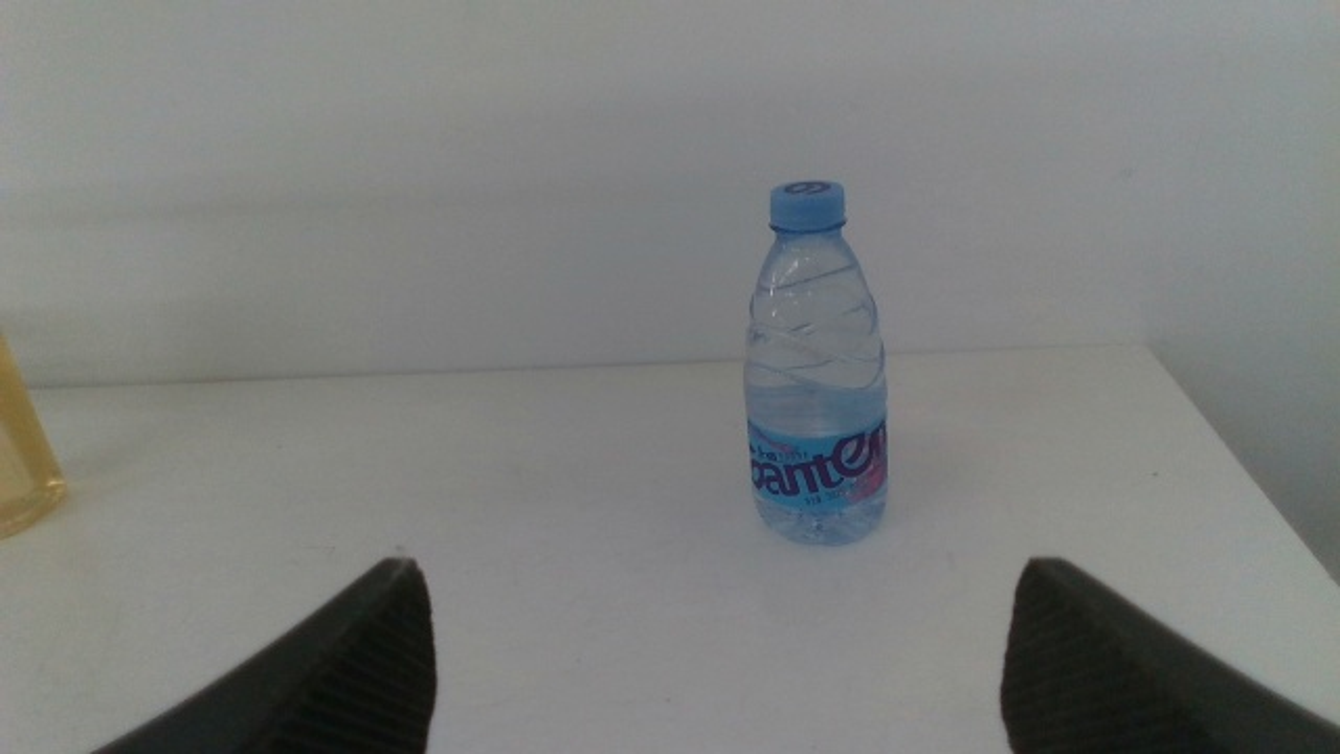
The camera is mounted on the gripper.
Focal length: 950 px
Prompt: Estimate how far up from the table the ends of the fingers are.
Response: The drop is 18.0 cm.

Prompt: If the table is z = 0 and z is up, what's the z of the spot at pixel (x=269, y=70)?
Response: Its height is 21.3 cm.

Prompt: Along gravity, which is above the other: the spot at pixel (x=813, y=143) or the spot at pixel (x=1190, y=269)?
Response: The spot at pixel (x=813, y=143) is higher.

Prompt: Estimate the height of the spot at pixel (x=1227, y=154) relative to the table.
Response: It's 12.1 cm up.

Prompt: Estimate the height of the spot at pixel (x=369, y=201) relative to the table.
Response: Its height is 12.4 cm.

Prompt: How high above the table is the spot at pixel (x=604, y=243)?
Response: Its height is 8.7 cm.

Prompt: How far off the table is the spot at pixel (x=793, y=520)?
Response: It's 1.9 cm up.

